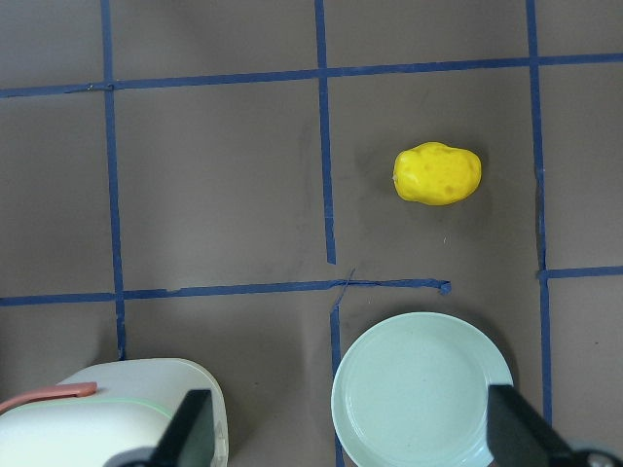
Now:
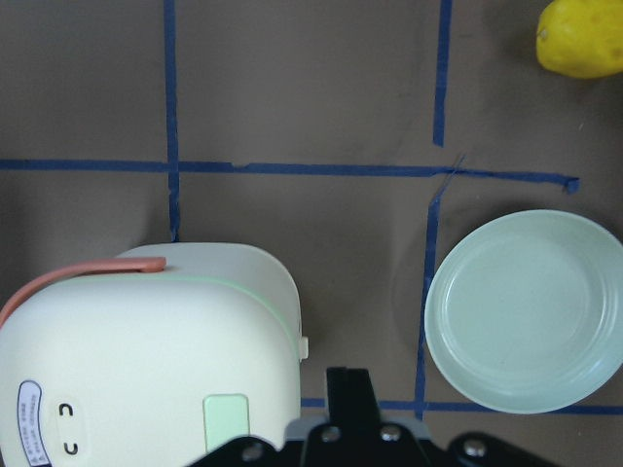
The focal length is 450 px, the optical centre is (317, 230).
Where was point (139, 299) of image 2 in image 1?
[69, 420]
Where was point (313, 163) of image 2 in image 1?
[233, 285]
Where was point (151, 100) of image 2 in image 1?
[100, 244]
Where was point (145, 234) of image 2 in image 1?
[97, 354]
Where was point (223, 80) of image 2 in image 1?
[156, 225]
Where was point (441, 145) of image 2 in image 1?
[334, 263]
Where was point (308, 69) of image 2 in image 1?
[222, 212]
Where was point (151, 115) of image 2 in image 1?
[100, 256]
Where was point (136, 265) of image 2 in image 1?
[72, 390]
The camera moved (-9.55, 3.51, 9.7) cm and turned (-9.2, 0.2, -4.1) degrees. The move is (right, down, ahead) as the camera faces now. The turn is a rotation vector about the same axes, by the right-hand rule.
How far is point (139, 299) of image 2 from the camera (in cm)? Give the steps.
In image 1: (69, 420)
Lens distortion: small
With the camera's turn undone = (69, 420) rotated by (9.2, -0.2, 4.1) degrees = (69, 323)
Parallax in x = 69 - 139 = -70 px
Pixels from centre = 69 - 317 = -248 px
Depth = (focal length * move right - pixels from centre * move ahead) / parallax = (450 * (-9.55) - (-248) * 9.7) / (-70) = (-4297.5 - (-2405.6)) / (-70) = -1891.9 / (-70) = 27.0 cm
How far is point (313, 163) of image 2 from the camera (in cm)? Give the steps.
In image 1: (233, 285)
Lens distortion: small
With the camera's turn undone = (233, 285) rotated by (9.2, -0.2, 4.1) degrees = (231, 206)
Parallax in x = 231 - 313 = -82 px
Pixels from centre = 231 - 317 = -86 px
Depth = (focal length * move right - pixels from centre * move ahead) / parallax = (450 * (-9.55) - (-86) * 9.7) / (-82) = (-4297.5 - (-834.2)) / (-82) = -3463.3 / (-82) = 42.2 cm
